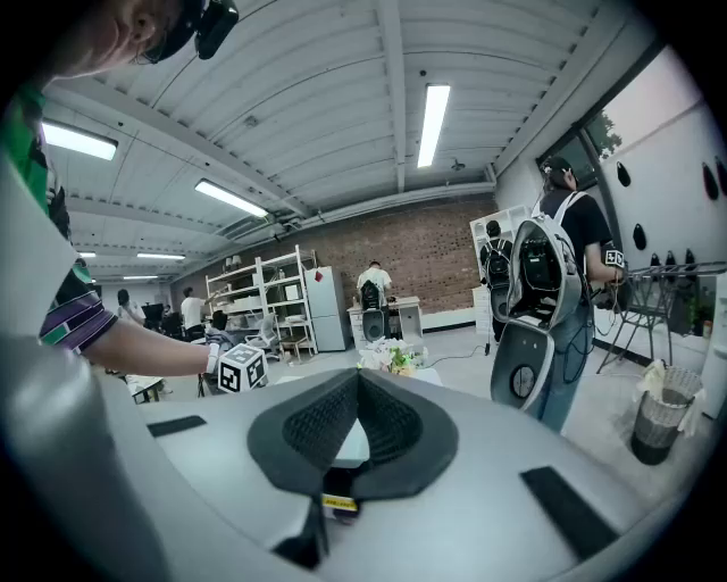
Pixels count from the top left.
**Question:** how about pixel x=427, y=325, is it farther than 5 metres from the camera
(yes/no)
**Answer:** No.

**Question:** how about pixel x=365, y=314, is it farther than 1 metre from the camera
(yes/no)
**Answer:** Yes.

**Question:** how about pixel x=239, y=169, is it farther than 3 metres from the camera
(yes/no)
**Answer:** No.

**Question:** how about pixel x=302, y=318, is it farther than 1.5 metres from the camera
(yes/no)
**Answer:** Yes.

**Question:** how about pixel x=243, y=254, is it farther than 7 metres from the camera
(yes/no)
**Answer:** No.

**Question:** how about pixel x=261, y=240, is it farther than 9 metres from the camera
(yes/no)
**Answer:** No.

